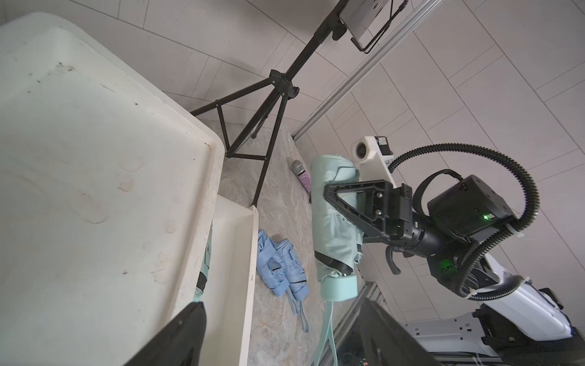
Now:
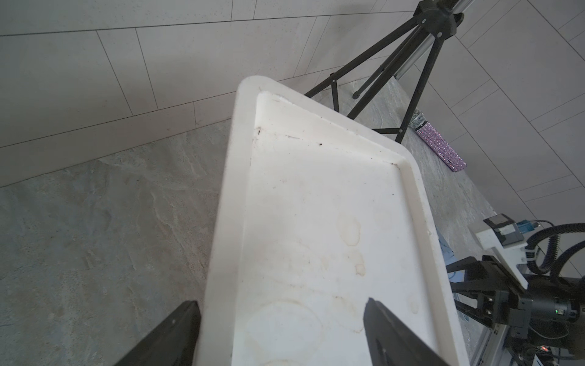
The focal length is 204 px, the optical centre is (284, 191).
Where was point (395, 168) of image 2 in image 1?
[207, 147]
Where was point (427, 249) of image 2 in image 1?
[204, 198]
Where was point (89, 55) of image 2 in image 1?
out of view
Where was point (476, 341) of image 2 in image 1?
[312, 356]
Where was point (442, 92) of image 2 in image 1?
[322, 156]
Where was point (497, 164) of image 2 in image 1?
hidden
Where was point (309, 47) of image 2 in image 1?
[204, 77]
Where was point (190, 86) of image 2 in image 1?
hidden
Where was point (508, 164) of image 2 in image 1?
hidden
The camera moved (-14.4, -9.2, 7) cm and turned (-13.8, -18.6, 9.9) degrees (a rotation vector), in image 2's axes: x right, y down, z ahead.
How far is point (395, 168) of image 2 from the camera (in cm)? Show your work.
Same point in image 1: (207, 147)
Lens distortion: small
With the camera's turn undone = (207, 147) rotated by (13.8, 18.6, -9.9) degrees = (263, 106)
Parallax in x = 263 - 395 = -132 px
Pixels from centre = 263 - 284 = -21 px
Depth = (focal length * move right - pixels from centre * move ahead) / parallax = (204 * (-14.4) - (-21) * 7) / (-132) = (-2937.6 - (-147)) / (-132) = -2790.6 / (-132) = 21.1 cm
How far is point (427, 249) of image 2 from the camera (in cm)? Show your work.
Same point in image 1: (204, 198)
Lens distortion: small
With the camera's turn undone = (204, 198) rotated by (13.8, 18.6, -9.9) degrees = (271, 157)
Parallax in x = 271 - 427 = -156 px
Pixels from centre = 271 - 284 = -13 px
Depth = (focal length * move right - pixels from centre * move ahead) / parallax = (204 * (-14.4) - (-13) * 7) / (-156) = (-2937.6 - (-91)) / (-156) = -2846.6 / (-156) = 18.2 cm
